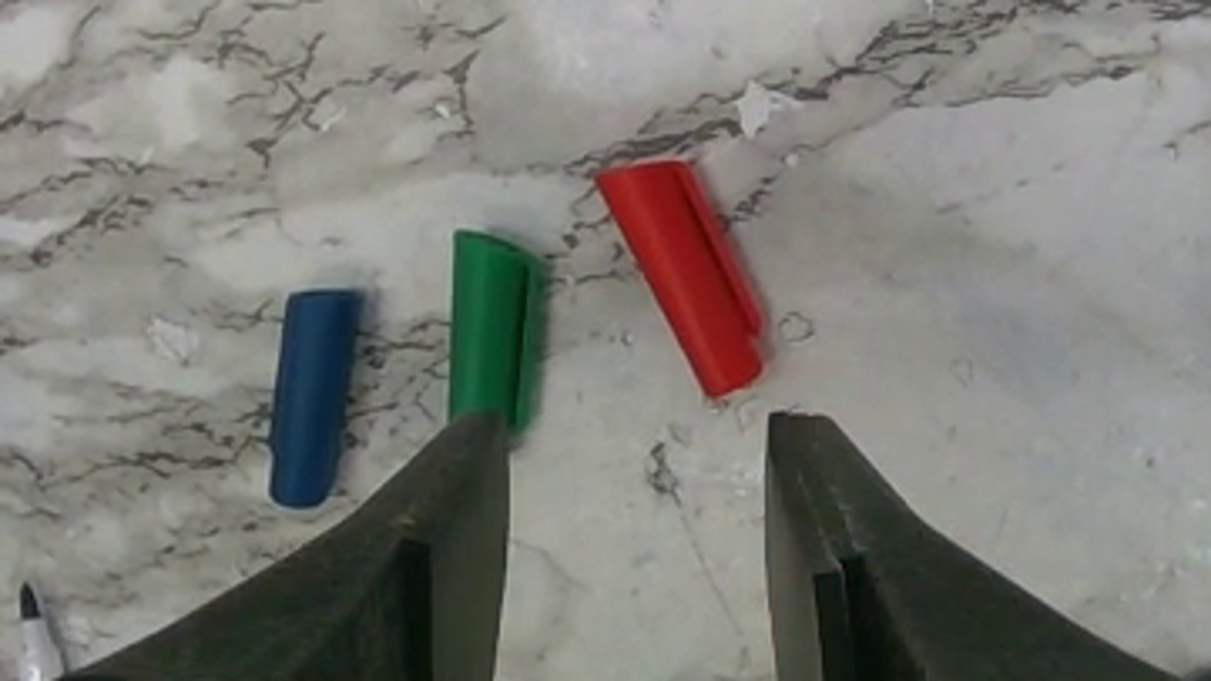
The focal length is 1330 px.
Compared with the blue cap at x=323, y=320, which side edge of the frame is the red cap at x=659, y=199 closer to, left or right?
right
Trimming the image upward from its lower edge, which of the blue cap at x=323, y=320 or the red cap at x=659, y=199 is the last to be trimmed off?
the red cap
